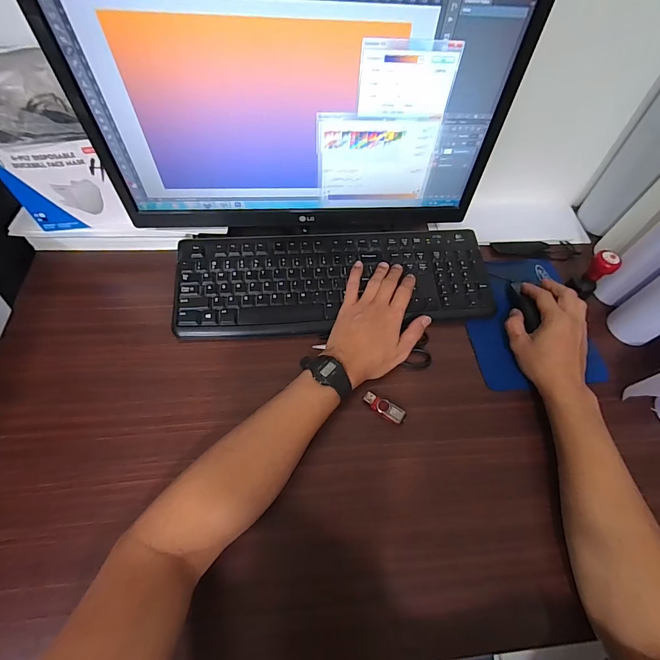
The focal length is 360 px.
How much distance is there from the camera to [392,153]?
16.44 inches

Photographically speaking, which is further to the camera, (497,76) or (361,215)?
(361,215)

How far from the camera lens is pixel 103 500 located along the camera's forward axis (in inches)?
15.01

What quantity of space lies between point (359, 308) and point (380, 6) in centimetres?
28.5

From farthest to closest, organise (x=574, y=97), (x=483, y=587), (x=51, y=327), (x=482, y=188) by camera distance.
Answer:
(x=482, y=188), (x=574, y=97), (x=51, y=327), (x=483, y=587)

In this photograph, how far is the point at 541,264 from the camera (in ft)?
1.870

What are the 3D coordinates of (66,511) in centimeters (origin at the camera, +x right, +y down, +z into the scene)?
(-27.3, 18.9, 37.4)

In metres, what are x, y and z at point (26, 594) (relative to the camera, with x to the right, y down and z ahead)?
(-0.281, 0.247, 0.334)

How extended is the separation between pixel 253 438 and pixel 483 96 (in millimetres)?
424

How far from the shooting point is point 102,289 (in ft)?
1.732

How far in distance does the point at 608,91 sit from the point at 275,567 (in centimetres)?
79.1

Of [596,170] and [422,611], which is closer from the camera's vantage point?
[422,611]

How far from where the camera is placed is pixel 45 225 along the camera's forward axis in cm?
48.9

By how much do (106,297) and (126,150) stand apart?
0.715 feet

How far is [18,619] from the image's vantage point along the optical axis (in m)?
0.324

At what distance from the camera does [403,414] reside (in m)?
0.422

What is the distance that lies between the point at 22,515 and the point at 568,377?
1.999ft

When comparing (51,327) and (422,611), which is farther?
(51,327)

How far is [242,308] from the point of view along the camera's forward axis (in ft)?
1.565

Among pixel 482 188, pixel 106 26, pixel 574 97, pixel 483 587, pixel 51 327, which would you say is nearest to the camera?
pixel 106 26

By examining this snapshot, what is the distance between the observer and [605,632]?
1.004ft

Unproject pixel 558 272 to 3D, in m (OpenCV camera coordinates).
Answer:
(0.368, -0.091, 0.562)

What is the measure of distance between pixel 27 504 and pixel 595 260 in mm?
751
